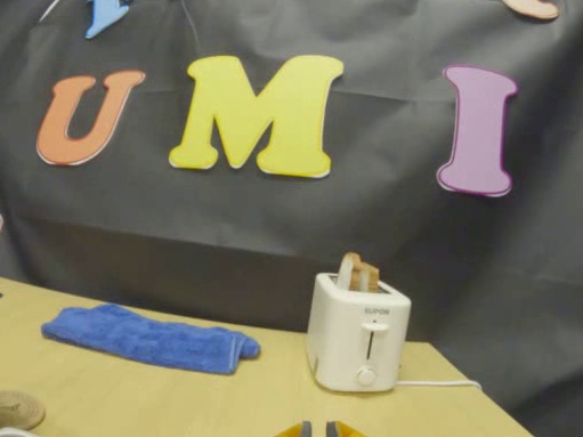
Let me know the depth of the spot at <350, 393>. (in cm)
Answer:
Looking through the camera, the spot at <350, 393> is about 47.9cm away.
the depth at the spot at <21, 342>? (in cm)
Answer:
Along the camera's viewing axis, the spot at <21, 342> is 46.1cm out.
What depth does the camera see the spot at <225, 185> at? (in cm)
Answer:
Measured from the camera, the spot at <225, 185> is 76.8cm away.
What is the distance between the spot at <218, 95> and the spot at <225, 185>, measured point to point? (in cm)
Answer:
The spot at <218, 95> and the spot at <225, 185> are 24.2cm apart.
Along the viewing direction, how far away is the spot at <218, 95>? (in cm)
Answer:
From the look of it, the spot at <218, 95> is 78.3cm from the camera.
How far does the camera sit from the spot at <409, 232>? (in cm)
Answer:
Measured from the camera, the spot at <409, 232> is 68.1cm away.
